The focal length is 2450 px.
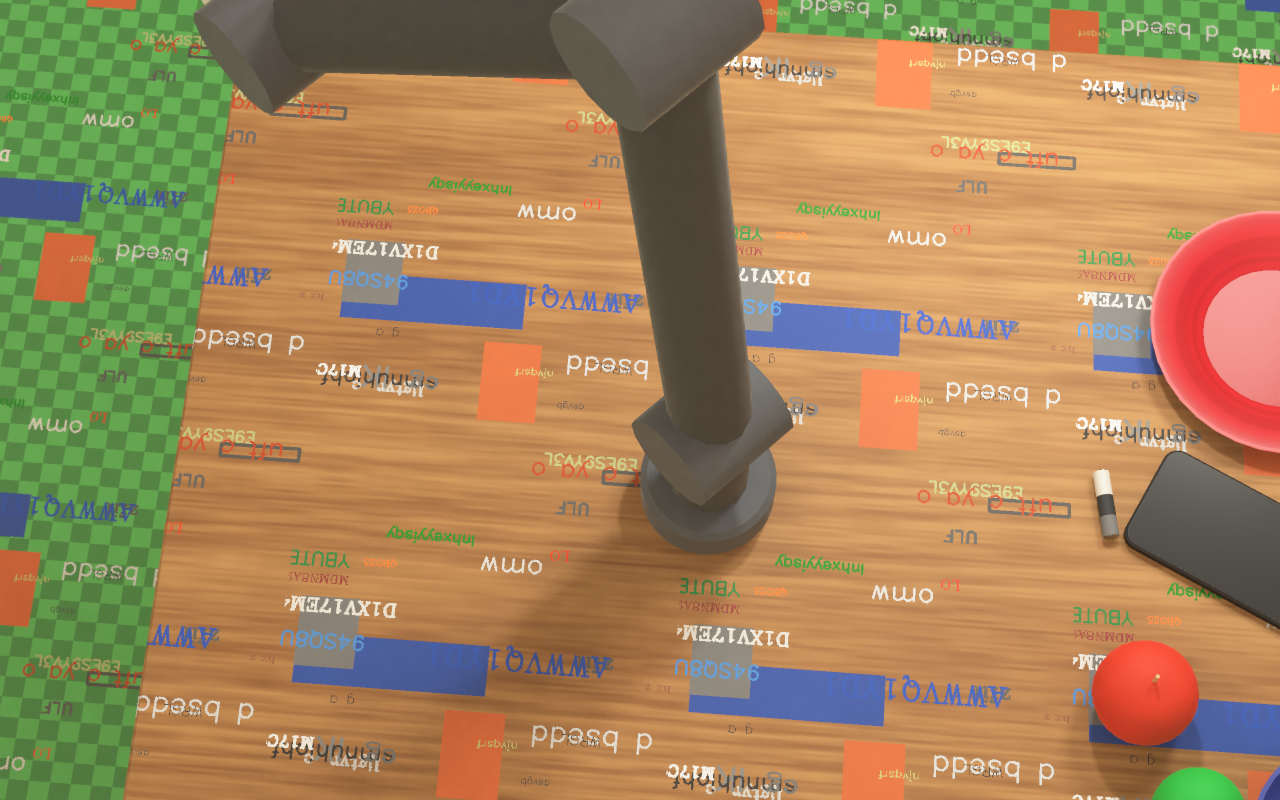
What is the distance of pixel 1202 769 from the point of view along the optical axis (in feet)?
4.804

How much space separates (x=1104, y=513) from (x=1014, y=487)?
0.059 meters

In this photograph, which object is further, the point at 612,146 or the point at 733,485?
the point at 612,146

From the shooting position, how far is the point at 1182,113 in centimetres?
167.0

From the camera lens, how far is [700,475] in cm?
142.4

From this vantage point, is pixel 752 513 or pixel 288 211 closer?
pixel 752 513

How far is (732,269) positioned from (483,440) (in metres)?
0.361

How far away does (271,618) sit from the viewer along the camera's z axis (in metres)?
1.542

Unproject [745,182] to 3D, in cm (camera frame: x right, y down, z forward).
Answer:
(7.1, -14.6, 165.1)

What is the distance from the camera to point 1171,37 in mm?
2498

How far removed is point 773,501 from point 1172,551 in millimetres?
254

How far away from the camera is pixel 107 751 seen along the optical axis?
2234 mm

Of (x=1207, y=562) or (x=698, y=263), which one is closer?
(x=698, y=263)

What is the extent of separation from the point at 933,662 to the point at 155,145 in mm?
1215

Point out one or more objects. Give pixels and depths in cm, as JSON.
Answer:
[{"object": "battery", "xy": [1106, 504], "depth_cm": 155.8}]

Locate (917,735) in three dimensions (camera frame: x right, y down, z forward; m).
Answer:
(0.171, 0.207, 1.515)

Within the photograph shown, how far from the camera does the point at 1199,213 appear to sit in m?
1.643

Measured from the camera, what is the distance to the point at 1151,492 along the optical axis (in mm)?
1563
